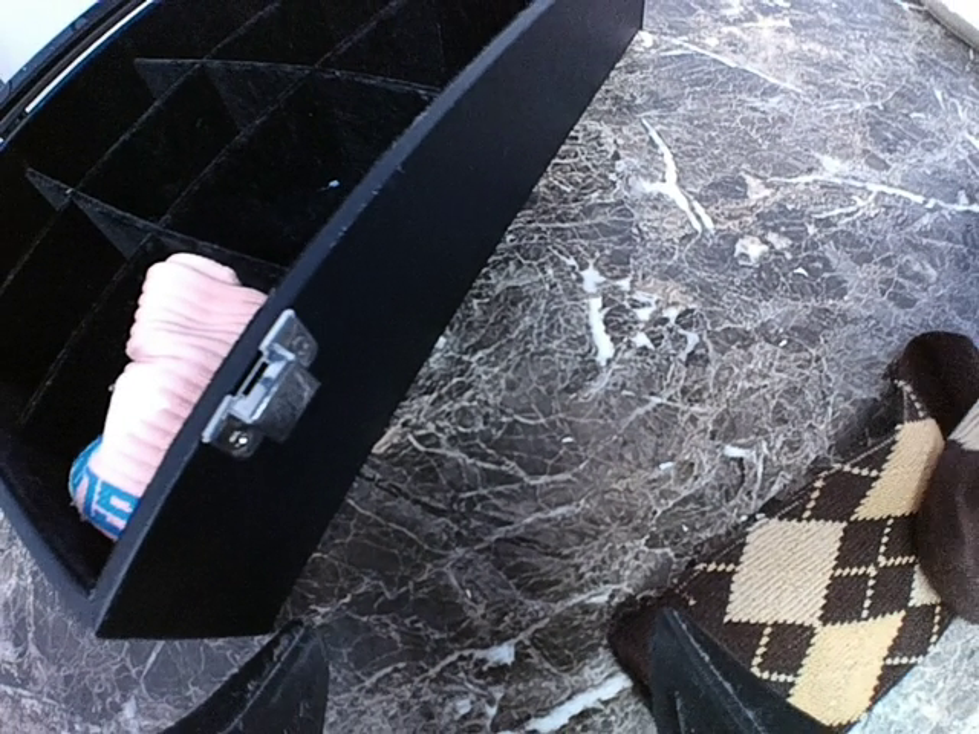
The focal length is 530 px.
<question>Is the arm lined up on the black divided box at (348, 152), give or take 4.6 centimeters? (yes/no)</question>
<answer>No.</answer>
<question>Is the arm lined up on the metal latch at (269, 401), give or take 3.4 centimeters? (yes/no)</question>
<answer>No.</answer>
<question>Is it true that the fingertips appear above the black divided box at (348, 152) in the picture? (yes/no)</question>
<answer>No.</answer>
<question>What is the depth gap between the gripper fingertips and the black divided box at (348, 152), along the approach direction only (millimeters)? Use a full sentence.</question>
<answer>The forward offset of the black divided box at (348, 152) from the gripper's fingertips along the gripper's pointing direction is 164 millimeters.</answer>
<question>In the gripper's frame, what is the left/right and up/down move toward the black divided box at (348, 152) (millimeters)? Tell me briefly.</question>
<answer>The gripper should go 57 millimeters left and 85 millimeters up.</answer>
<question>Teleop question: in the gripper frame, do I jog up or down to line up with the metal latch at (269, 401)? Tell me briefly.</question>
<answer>Shift up.</answer>
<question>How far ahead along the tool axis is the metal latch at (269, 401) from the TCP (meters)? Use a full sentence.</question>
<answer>The approach depth from the fingertips to the metal latch at (269, 401) is about 0.021 meters.</answer>
